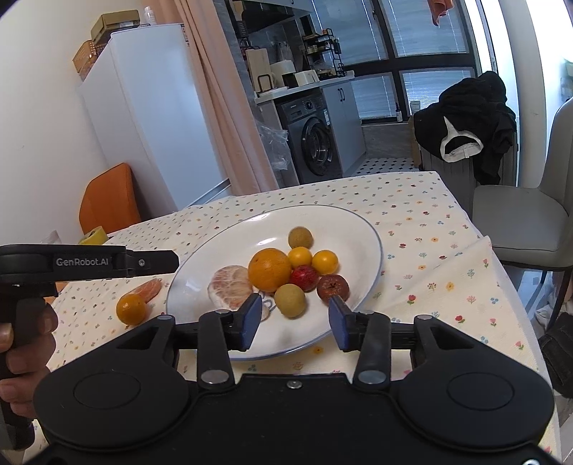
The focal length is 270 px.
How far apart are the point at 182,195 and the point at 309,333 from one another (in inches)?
39.68

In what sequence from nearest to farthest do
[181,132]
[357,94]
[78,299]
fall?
[78,299] < [181,132] < [357,94]

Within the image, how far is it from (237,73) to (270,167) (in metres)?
0.523

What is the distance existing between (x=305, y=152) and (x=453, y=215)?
153.6 cm

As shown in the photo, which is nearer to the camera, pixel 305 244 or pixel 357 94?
pixel 305 244

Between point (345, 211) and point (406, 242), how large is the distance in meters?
0.073

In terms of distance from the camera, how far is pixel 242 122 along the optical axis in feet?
3.897

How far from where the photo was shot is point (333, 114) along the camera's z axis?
2.016m

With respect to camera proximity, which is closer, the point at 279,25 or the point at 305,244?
the point at 305,244

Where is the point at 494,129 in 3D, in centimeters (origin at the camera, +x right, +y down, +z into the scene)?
(71.7, -38.3, 70.2)

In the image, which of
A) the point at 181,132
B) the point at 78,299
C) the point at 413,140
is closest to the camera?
the point at 78,299

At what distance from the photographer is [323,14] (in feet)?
6.742

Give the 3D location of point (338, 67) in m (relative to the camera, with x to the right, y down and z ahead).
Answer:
(0.437, -1.673, 2.234)

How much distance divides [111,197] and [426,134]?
1384 mm

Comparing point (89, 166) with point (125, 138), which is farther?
point (89, 166)

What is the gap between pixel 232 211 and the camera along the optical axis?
1.496 feet

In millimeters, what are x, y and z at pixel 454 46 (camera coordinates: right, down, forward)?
(1422, -1689, 1592)

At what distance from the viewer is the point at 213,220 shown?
437 millimetres

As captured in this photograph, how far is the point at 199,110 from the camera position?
1.059 meters

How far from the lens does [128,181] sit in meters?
0.988

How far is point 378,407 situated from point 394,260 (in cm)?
21.6

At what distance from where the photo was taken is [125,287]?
331mm
